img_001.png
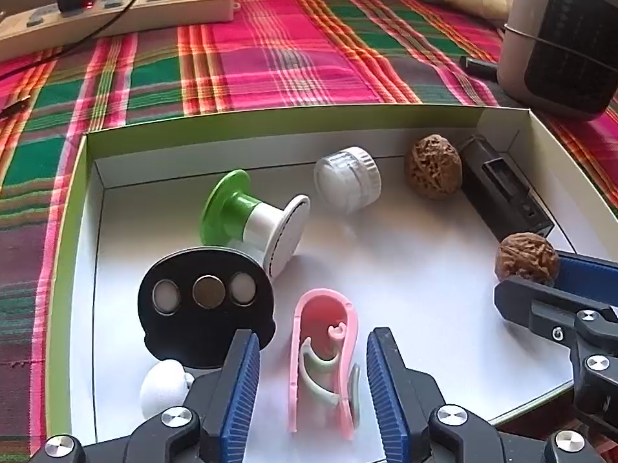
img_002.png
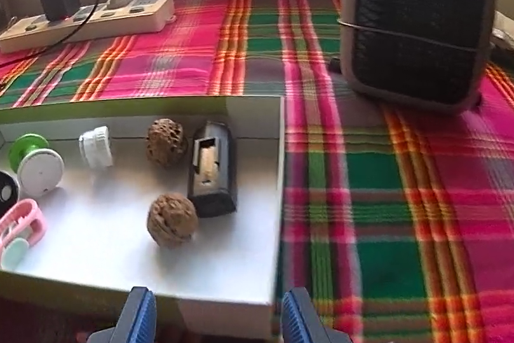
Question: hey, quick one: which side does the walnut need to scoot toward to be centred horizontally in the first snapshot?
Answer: left

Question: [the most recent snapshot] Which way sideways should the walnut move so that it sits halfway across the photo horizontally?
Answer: right

